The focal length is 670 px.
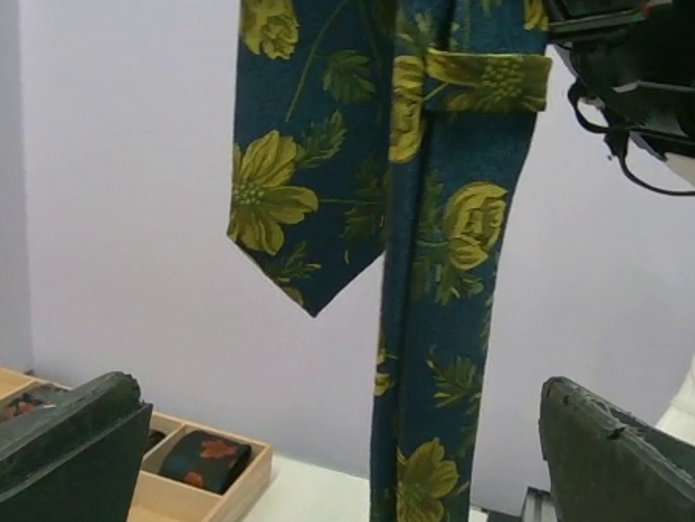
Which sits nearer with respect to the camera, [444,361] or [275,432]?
[444,361]

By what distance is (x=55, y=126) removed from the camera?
2.947 ft

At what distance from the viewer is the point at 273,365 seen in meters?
0.871

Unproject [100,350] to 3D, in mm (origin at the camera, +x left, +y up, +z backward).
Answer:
(353, -128, -958)

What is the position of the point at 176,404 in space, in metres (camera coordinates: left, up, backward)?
(0.240, -0.202, -0.935)

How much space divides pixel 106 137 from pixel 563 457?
85.0cm

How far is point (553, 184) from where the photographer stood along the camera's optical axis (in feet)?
2.353

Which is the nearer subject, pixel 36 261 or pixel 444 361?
pixel 444 361

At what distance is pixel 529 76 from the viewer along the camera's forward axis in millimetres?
160

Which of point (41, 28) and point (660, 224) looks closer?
point (660, 224)

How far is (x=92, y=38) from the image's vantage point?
33.56 inches

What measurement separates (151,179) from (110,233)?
4.02 inches

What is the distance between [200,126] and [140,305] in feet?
0.855

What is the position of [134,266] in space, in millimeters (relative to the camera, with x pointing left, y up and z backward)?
(285, -8, -907)

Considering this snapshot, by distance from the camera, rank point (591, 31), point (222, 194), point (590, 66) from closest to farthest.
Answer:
point (591, 31)
point (590, 66)
point (222, 194)

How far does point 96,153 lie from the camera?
886 millimetres

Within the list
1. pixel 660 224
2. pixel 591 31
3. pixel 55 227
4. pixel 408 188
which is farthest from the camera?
pixel 55 227

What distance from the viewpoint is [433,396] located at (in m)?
0.157

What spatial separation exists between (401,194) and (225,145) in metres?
0.704

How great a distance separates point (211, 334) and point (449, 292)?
0.770 metres

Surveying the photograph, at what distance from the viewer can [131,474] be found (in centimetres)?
13.8

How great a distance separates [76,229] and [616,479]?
924 mm

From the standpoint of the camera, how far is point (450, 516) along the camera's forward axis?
0.163 metres
